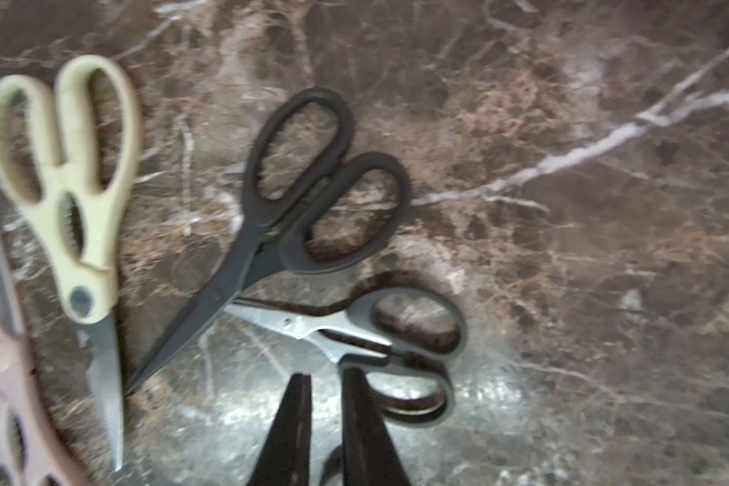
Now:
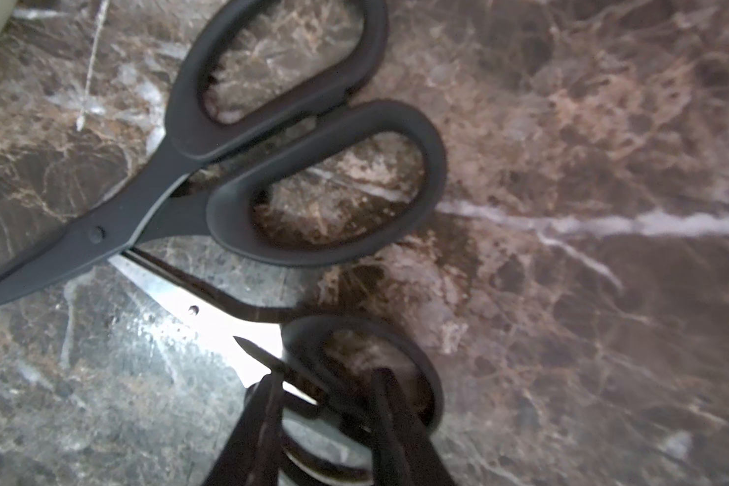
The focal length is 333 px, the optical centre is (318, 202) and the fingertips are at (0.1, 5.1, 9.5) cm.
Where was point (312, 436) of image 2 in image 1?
[390, 379]
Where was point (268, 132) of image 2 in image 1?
[302, 195]
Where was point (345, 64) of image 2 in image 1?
[334, 142]
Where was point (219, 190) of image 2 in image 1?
[282, 240]
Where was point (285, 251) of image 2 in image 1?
[332, 262]
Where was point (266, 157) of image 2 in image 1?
[304, 210]
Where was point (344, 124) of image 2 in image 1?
[344, 175]
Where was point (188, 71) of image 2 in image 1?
[248, 177]
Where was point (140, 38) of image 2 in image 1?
[211, 169]
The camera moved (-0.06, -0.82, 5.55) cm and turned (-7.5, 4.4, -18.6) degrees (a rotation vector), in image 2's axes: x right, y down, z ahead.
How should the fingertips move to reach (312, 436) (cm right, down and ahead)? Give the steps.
Same point in image 1: (390, 379)
Lens distortion: small
With the camera's turn undone = (390, 379) rotated by (7.5, -4.4, 18.6) degrees = (311, 335)
Shift in y = 335 - 436 = -101 px
Pixels from centre = 335 - 202 = 133 px
Depth = (focal length · move down - pixels from centre · move ahead) / shift = (333 · (-0.82) - 133 · 5.55) / (-101) = (-273.06 - 738.15) / (-101) = -1011.21 / (-101) = 10.0 cm
Right of the camera ≈ -0.2 cm
Down from the camera ≈ 6.6 cm
From the fingertips = (right, down, depth) - fingertips = (-0.2, 6.6, 10.0) - (0.1, 5.1, 9.5) = (-0.3, 1.5, 0.5) cm
Between the fingers? maybe
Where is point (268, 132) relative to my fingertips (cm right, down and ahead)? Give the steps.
Same point in image 1: (302, 195)
Lens distortion: small, but non-square pixels can throw off triangulation
Estimated depth ≈ 8.8 cm
Right of the camera = (x - centre x) · depth / focal length = (268 - 318) · 8.8 / 333 = -1.3 cm
Down from the camera = (y - centre y) · depth / focal length = (132 - 202) · 8.8 / 333 = -1.8 cm
From the fingertips = (right, down, depth) - fingertips = (-1.3, -1.8, 8.8) - (0.1, 5.1, 9.5) = (-1.4, -6.9, -0.7) cm
Between the fingers? no
